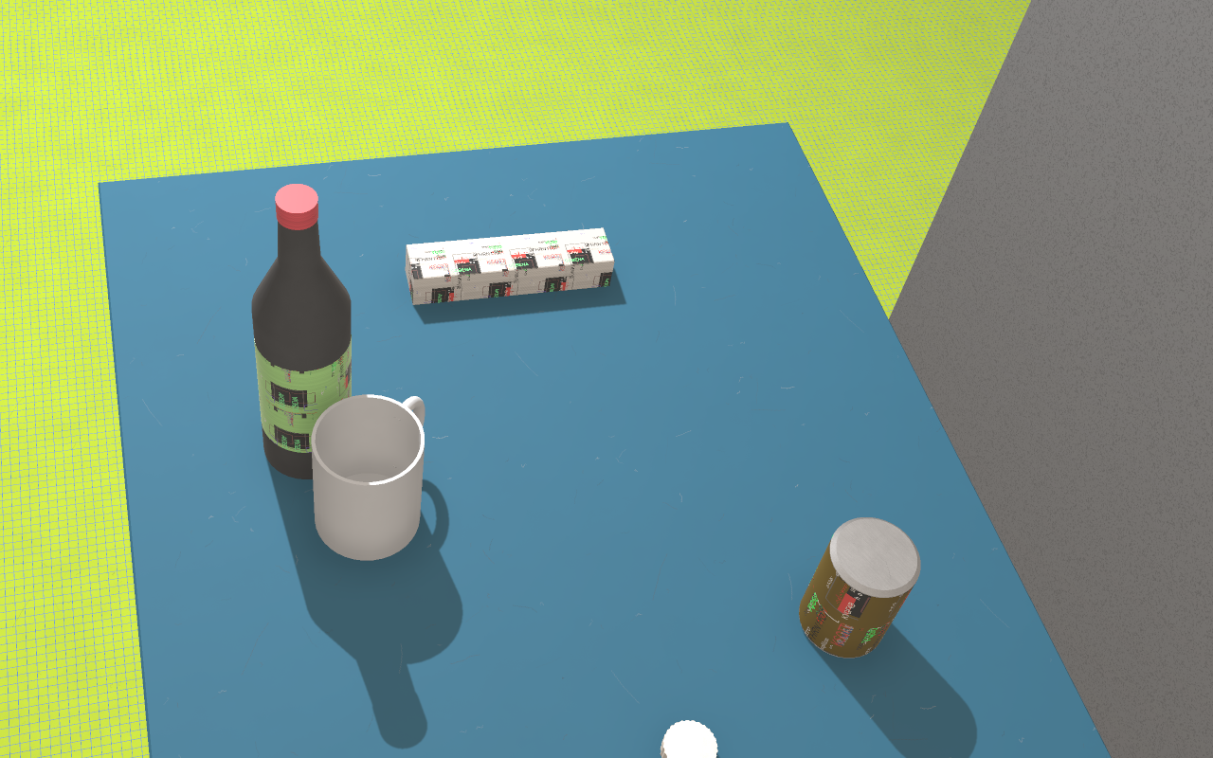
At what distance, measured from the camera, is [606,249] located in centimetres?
138.8

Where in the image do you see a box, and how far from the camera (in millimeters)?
[508, 265], 1357 millimeters

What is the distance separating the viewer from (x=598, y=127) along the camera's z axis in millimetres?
2467

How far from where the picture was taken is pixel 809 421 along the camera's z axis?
1.338m

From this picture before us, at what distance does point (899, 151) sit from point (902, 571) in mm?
1559

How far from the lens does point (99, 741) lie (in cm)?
167.2

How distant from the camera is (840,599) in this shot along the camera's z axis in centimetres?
112.3

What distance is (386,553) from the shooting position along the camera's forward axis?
1180 mm

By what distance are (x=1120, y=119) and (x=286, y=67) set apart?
4.916 feet

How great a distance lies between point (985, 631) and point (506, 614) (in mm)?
413

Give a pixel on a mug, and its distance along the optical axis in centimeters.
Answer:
[369, 455], 120.8 centimeters

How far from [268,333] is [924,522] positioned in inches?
23.84

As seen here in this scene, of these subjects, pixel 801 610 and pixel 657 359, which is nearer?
pixel 801 610

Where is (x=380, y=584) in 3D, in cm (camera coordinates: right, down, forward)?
(-18.7, 16.9, 116.8)

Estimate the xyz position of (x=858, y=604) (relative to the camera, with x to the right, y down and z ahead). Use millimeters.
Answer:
(198, 178, 1115)

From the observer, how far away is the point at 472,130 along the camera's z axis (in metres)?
2.418

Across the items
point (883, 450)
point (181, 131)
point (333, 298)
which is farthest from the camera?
point (181, 131)

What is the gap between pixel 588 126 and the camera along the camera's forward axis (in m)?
2.465

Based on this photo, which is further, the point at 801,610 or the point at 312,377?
the point at 801,610
